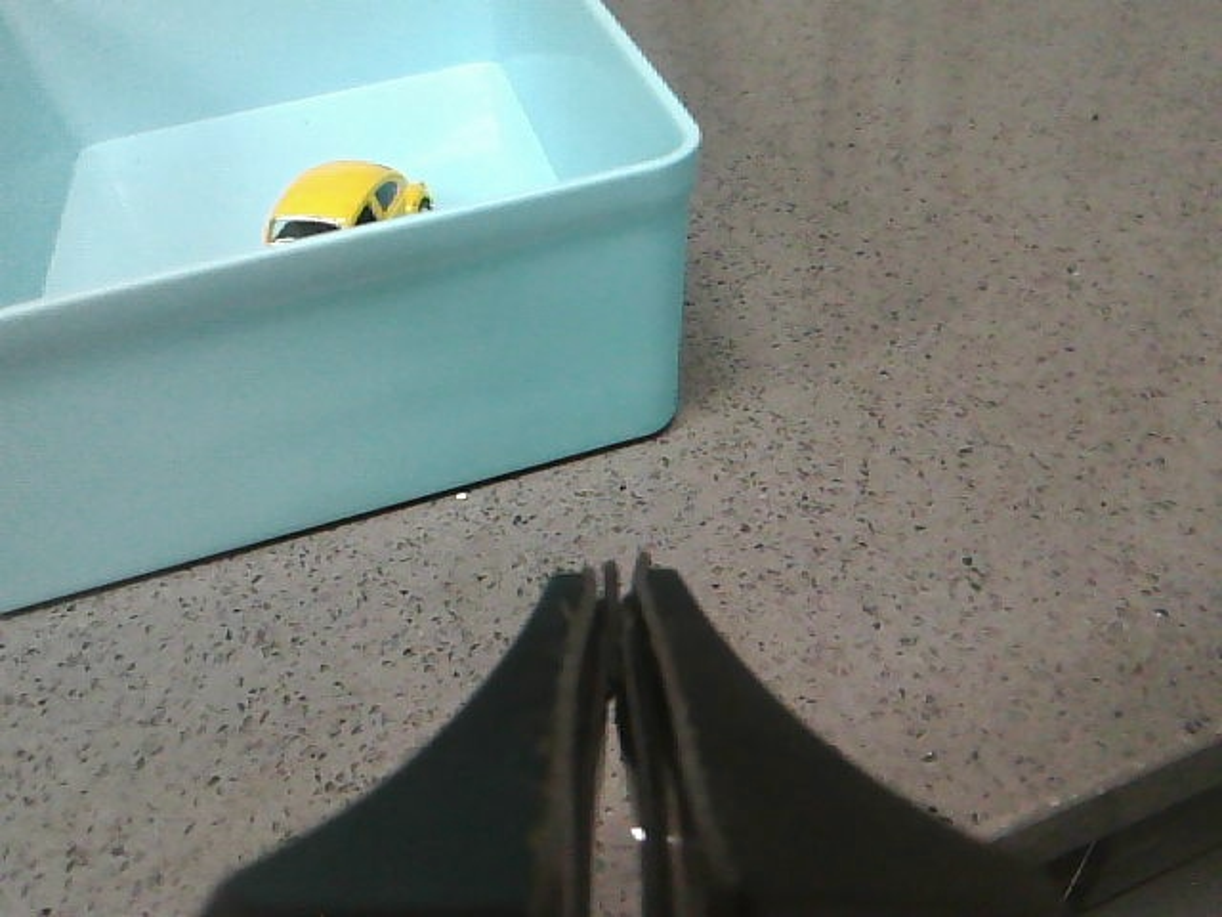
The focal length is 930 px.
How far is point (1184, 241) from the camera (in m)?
0.347
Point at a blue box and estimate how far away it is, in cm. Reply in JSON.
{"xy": [214, 392], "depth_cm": 23.7}
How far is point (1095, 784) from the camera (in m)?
0.214
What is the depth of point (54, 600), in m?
0.280
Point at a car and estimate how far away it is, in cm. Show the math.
Location: (346, 191)
Opposite edges: (273, 210), (407, 179)
Apparent size = sqrt((407 - 273)**2 + (210 - 179)**2) = 138 px
Real size ~ 5.4 cm
Depth = focal length * real size / apparent size = 930 * 5.4 / 138 = 36.4 cm
